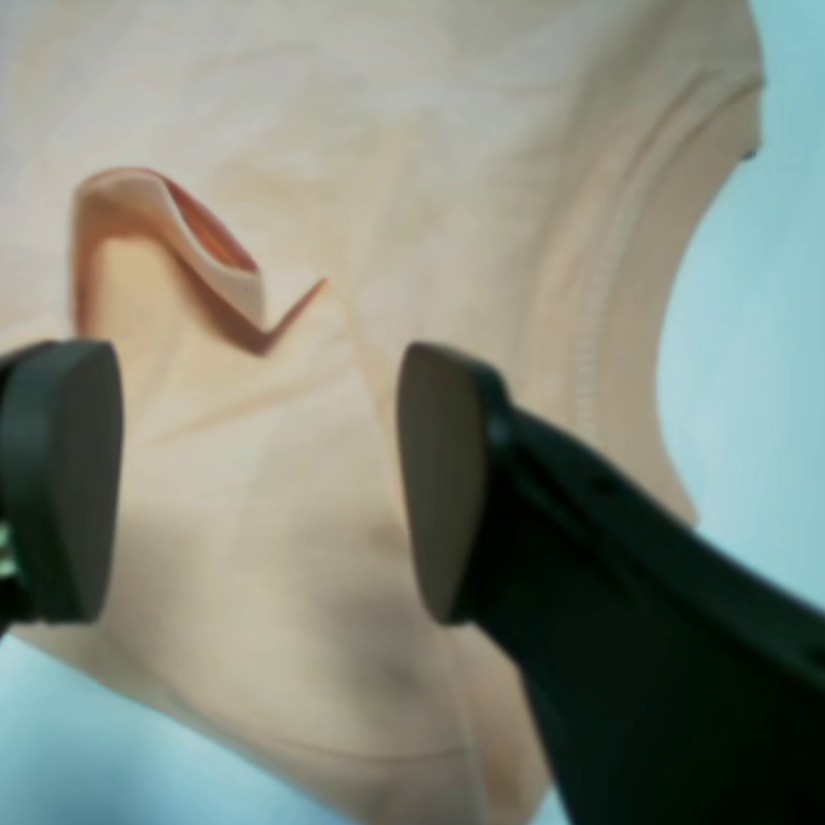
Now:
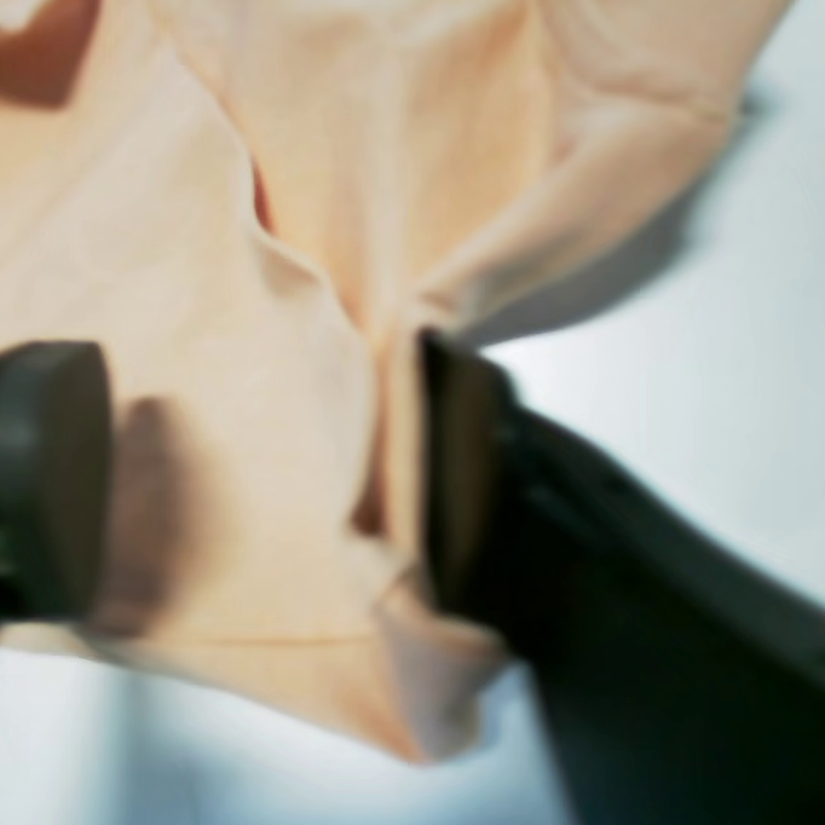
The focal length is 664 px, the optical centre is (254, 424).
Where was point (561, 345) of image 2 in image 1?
hidden
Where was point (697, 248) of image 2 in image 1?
hidden
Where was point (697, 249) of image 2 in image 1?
hidden
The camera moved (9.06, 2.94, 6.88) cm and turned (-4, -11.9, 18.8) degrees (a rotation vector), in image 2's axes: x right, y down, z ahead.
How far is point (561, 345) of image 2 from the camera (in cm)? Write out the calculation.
In image 1: hidden, so can't triangulate
Depth by eye: about 11.9 cm
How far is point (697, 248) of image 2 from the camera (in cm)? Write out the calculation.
In image 1: hidden, so can't triangulate
Depth by eye: about 11.6 cm
